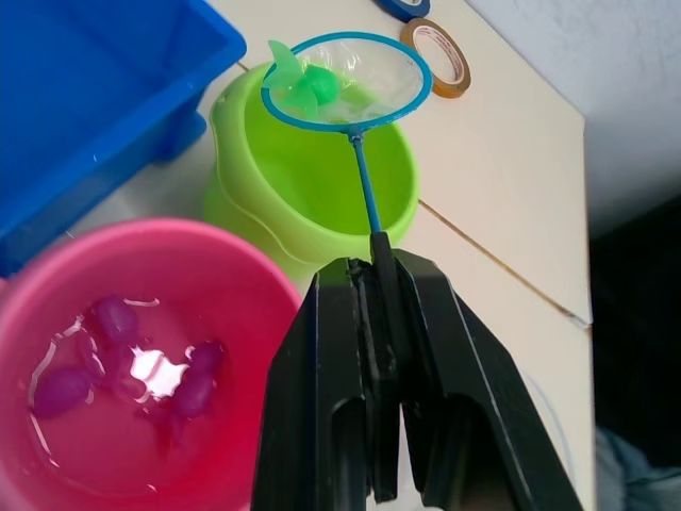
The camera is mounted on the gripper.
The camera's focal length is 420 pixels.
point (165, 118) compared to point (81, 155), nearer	Point (81, 155)
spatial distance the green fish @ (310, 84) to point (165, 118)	7.9 centimetres
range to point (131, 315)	19.3 centimetres
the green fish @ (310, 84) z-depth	19.3 centimetres
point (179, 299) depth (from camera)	20.3 centimetres
